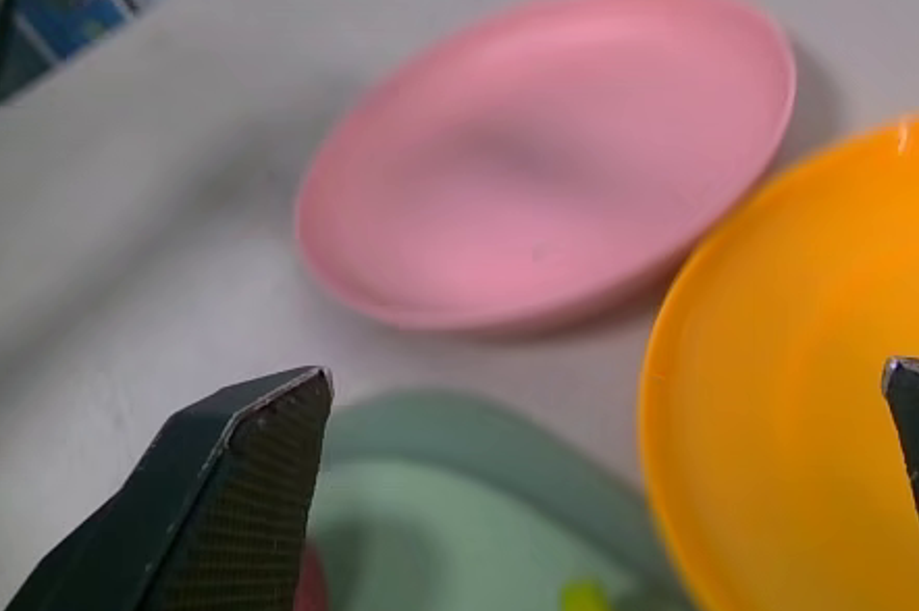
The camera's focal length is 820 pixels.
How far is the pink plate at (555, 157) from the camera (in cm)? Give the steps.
Real size ≈ 18.1 cm
Endpoints: (318, 276), (787, 41)
Apparent size = √((787 − 318)² + (276 − 41)²) = 525 px
Distance = focal length × real size / apparent size = 820 × 18.1 / 525 = 28.3 cm
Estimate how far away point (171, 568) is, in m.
0.061
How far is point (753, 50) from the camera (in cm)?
29.0
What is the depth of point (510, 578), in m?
0.203
